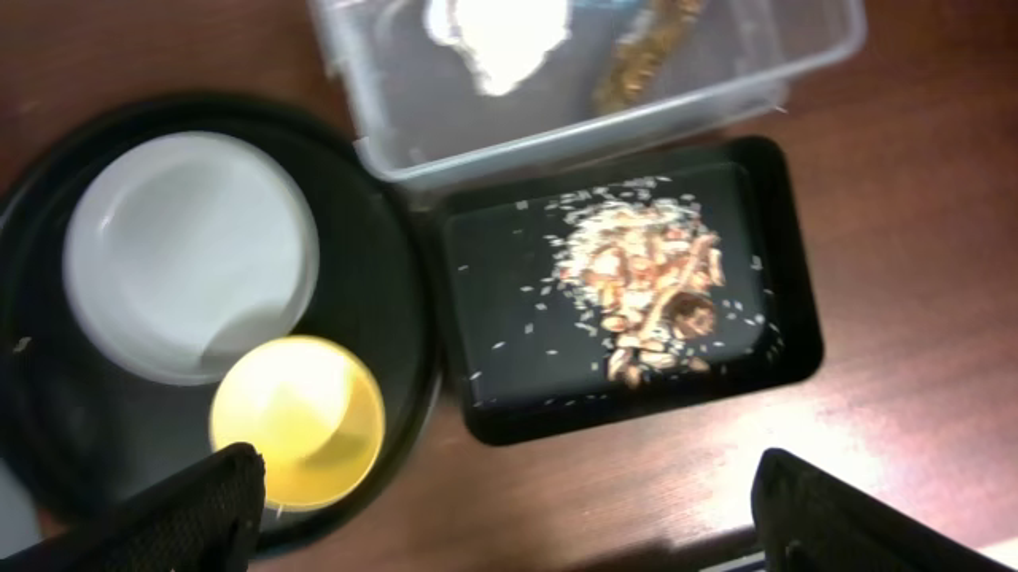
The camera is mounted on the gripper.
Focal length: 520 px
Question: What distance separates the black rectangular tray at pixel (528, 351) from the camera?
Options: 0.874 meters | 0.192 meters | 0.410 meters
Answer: 0.410 meters

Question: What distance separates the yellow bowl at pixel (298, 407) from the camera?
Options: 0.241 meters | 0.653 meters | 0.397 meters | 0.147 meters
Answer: 0.397 meters

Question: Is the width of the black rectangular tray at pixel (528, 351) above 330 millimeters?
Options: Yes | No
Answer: No

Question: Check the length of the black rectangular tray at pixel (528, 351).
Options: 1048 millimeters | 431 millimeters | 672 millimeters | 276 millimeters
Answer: 276 millimeters

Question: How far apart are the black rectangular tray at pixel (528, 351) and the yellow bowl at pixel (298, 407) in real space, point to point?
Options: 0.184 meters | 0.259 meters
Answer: 0.184 meters

